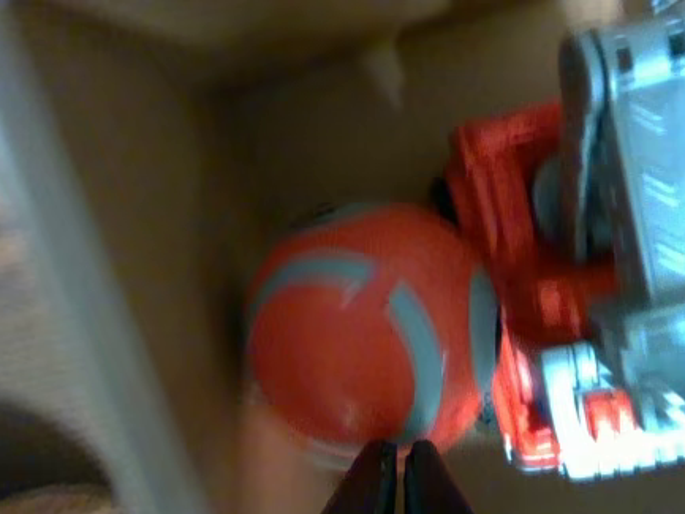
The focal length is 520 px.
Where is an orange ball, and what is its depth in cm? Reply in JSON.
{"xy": [374, 309], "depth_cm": 9.7}
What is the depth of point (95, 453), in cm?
17.7
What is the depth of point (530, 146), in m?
0.119
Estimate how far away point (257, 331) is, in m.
0.103
